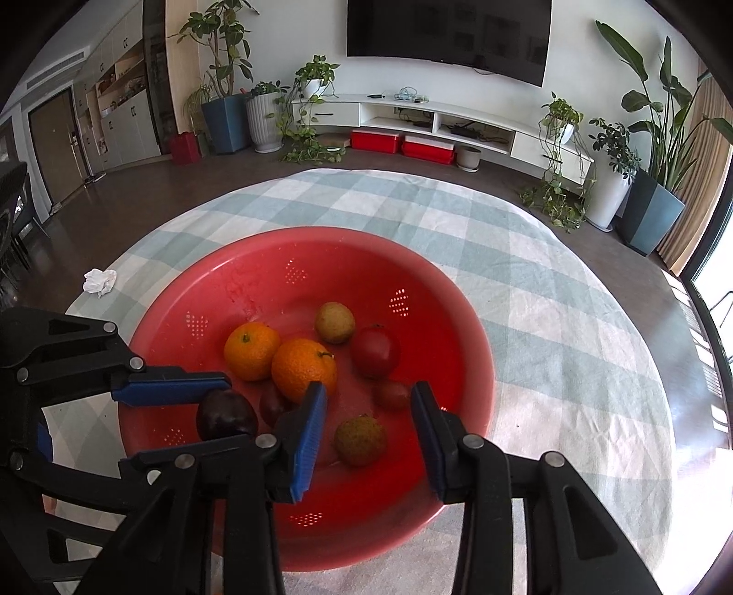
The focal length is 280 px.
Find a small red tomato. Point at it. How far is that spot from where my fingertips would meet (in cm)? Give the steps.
Where the fingertips would meet: at (369, 395), depth: about 12.9 cm
Small red tomato: at (375, 346), depth: about 16.8 cm
Ahead = object depth - fingertip depth = 16.8 - 12.9 = 3.9 cm
Right of the fingertips: about 0.4 cm
Down from the fingertips: about -2.0 cm
Straight-line distance = sqrt(ahead^2 + right^2 + down^2) = sqrt(3.9^2 + 0.4^2 + (-2.0)^2) = 4.4 cm
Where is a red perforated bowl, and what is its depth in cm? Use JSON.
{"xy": [273, 278], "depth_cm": 19.4}
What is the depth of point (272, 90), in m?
1.477
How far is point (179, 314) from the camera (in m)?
0.149
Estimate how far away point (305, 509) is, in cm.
10.5
